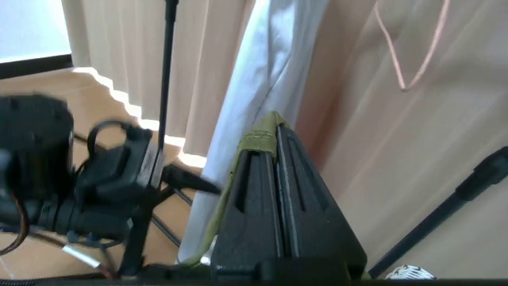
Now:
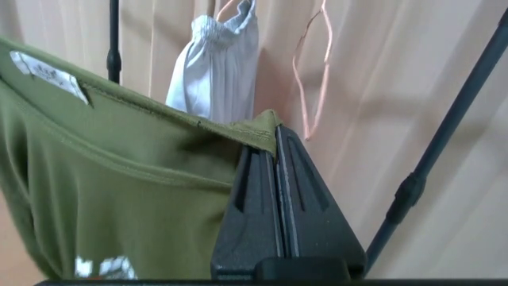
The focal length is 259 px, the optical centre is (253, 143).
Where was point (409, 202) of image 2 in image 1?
[492, 179]
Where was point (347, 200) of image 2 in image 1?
[398, 170]
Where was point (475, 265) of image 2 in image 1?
out of view
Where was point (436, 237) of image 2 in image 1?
[495, 223]
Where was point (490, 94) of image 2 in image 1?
out of view
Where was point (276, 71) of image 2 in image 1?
[344, 19]
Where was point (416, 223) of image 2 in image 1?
[474, 205]
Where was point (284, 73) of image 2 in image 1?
[354, 22]
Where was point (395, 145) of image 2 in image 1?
[472, 117]
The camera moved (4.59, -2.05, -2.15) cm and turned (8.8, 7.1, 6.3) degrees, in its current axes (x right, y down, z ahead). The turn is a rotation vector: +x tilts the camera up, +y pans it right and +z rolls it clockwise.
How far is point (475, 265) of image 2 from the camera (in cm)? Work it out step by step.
Same point in image 1: out of view, so can't triangulate
Depth by eye ≈ 68.7 cm
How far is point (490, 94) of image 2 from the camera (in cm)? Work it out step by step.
Same point in image 1: out of view, so can't triangulate
Depth by eye ≈ 52.4 cm
